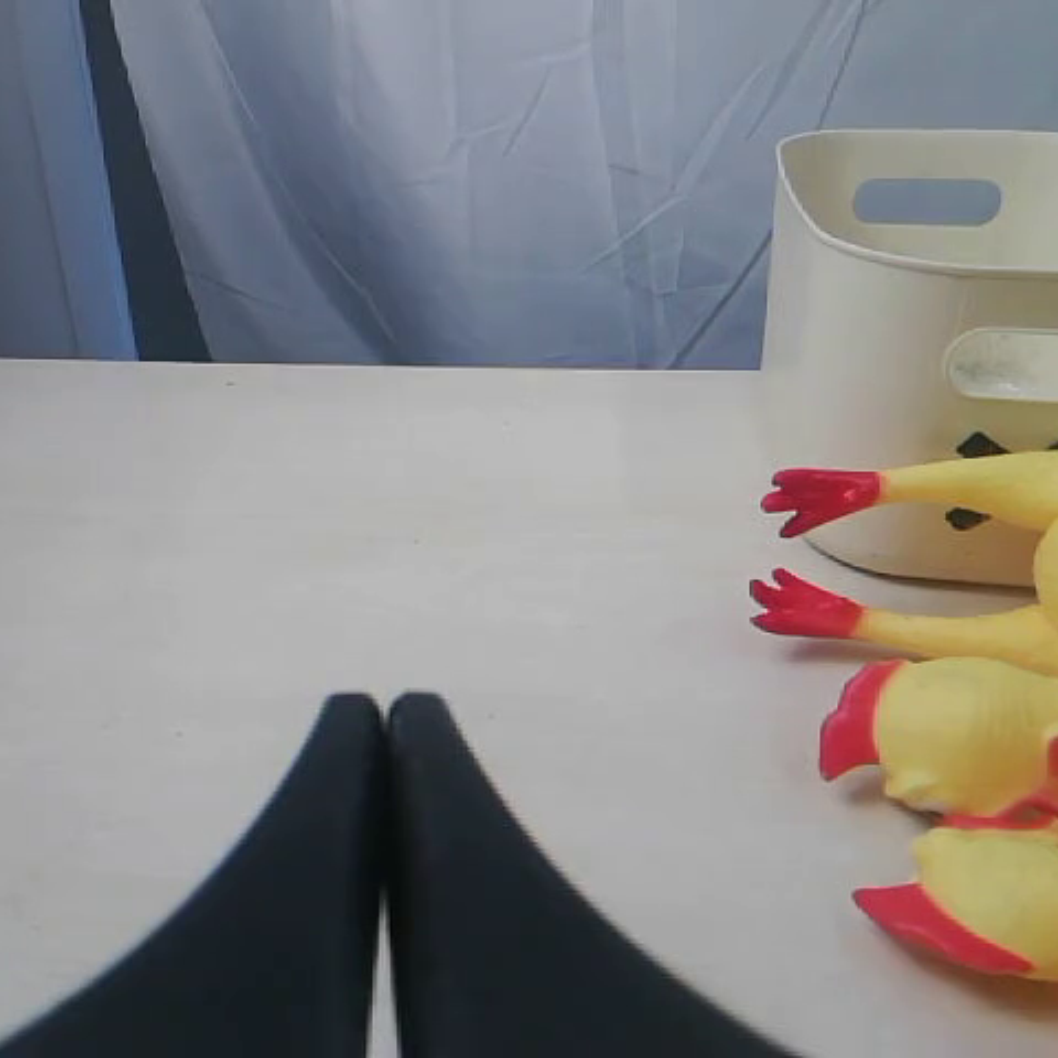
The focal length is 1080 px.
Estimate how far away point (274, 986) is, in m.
0.065
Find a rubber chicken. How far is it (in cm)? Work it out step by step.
Pixel: (975, 737)
Endpoints: (949, 811), (958, 660)
Size in pixels = √((958 - 949)² + (811 - 660)²) = 151 px
Actual size ≈ 4.7 cm
Depth = focal length × actual size / size in pixels = 1080 × 4.7 / 151 = 33.6 cm
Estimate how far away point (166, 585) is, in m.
0.491
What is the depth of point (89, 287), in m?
1.042
